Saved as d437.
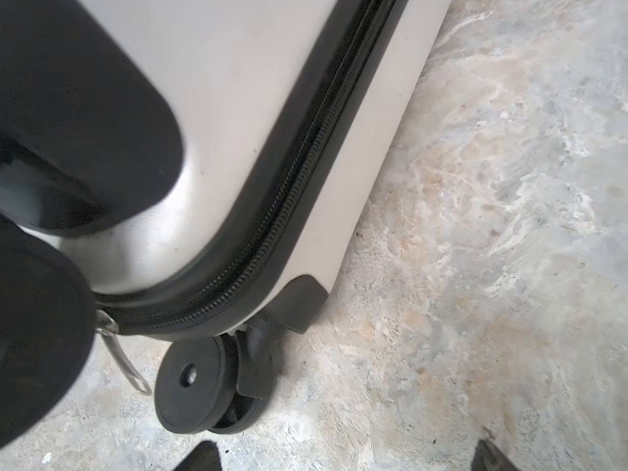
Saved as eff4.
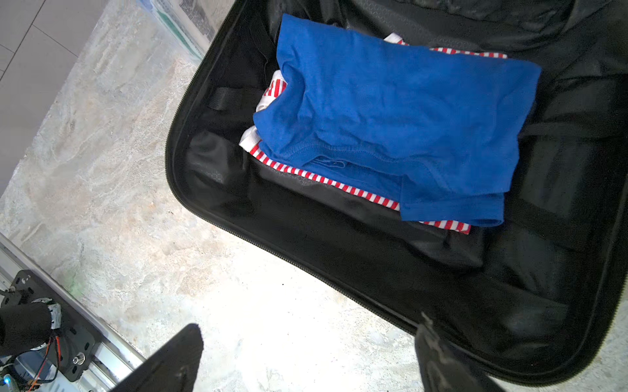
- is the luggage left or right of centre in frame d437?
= left
